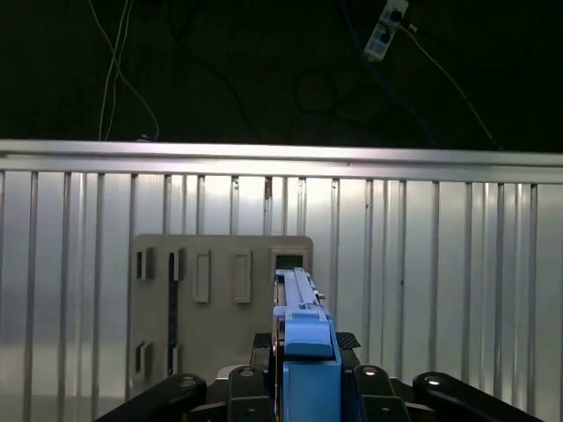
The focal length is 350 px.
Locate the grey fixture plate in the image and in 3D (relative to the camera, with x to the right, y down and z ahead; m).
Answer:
(221, 300), at (-0.067, 0.098, 0.401)

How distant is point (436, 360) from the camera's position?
408 millimetres

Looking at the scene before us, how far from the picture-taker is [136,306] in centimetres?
40.4

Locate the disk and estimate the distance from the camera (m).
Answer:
[303, 308], 0.156 m

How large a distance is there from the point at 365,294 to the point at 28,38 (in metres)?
1.520

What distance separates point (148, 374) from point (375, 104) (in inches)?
45.17

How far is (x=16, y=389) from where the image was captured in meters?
0.407

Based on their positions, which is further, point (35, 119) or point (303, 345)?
point (35, 119)

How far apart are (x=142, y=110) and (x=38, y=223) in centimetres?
95.4

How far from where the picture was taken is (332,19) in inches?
49.26

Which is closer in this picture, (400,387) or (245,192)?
(400,387)

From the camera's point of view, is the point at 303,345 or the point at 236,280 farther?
the point at 236,280

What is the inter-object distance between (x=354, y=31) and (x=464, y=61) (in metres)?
0.416

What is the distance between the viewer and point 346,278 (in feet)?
1.352

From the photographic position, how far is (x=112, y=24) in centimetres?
126.2

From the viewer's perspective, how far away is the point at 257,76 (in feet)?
4.108

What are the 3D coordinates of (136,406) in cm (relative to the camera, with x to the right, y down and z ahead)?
(-3.9, 5.3, 9.5)

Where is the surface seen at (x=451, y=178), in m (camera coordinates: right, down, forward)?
(0.205, -0.044, 0.413)

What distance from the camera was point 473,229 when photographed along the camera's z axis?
1.355 ft
